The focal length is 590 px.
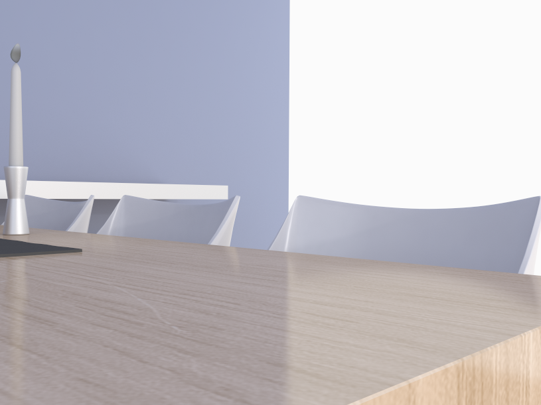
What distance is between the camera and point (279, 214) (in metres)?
3.53

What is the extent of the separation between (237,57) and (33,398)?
320 centimetres

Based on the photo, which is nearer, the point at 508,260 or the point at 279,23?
the point at 508,260

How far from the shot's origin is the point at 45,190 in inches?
80.7

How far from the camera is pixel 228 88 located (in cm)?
324

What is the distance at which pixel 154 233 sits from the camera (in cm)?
143

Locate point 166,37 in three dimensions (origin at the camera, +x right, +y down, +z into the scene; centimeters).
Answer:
(-51, -82, 295)

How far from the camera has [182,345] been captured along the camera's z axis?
0.28 m

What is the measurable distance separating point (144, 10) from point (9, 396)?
113 inches

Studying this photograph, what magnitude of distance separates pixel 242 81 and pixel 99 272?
2.87 metres

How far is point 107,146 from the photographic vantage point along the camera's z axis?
2.73 m

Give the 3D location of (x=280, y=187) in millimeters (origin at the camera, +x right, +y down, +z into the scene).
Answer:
(60, -87, 3533)

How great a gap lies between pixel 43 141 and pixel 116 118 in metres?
0.37

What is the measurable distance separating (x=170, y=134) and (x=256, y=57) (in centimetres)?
77

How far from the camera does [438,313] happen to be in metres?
0.36

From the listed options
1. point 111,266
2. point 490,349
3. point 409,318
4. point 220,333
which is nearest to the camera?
point 490,349

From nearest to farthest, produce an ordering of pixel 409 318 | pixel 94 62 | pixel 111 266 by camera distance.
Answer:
pixel 409 318 < pixel 111 266 < pixel 94 62

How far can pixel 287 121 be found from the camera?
141 inches

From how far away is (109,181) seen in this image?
108 inches

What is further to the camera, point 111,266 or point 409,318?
point 111,266

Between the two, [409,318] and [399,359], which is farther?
[409,318]

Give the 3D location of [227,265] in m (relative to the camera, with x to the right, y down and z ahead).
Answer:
(-0.04, 0.06, 0.60)

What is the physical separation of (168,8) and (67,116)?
0.79 metres
